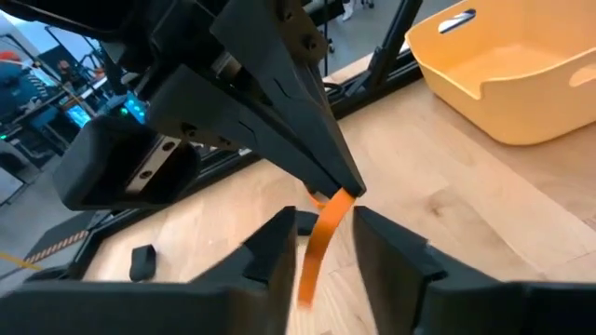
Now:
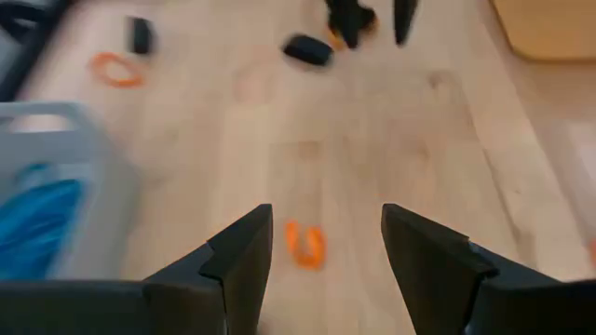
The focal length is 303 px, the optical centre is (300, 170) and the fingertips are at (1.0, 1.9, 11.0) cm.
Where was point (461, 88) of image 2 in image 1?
[468, 203]
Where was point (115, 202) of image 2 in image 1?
out of view
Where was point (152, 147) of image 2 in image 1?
out of view
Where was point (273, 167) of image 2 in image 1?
out of view
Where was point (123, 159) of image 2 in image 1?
out of view
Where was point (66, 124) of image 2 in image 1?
out of view
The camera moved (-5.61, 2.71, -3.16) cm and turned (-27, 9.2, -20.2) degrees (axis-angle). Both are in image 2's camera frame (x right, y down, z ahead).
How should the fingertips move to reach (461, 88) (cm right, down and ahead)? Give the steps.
Match in image 1: (468, 203)
Lens distortion: small
With the camera's turn undone = (468, 203) rotated by (27, -9.2, 20.2) degrees = (416, 108)
Shift in x = 416 - 461 = -45 px
Pixels from centre = 416 - 300 = 116 px
Depth = (focal length * move right - pixels from centre * move ahead) / shift = (303 * (-5.61) - 116 * (-3.16)) / (-45) = (-1699.83 - (-366.56)) / (-45) = -1333.27 / (-45) = 29.6 cm
Right of the camera ~ 15.9 cm
Down from the camera ~ -8.1 cm
Offset = (right, down, depth) - fingertips = (15.9, -8.1, 29.6) - (1.0, 1.9, 11.0) = (14.9, -10.0, 18.6) cm
Is that point where the fingertips would close? no
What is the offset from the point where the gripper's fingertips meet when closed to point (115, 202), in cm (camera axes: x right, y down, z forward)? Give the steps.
Match in image 1: out of view, so can't triangulate
Depth ~ 24.0 cm
Right of the camera ~ -14.8 cm
Down from the camera ~ 2.6 cm
Offset = (right, down, depth) - fingertips = (-14.8, 2.6, 24.0) - (1.0, 1.9, 11.0) = (-15.8, 0.7, 13.0) cm
Is that point where the fingertips would close? no
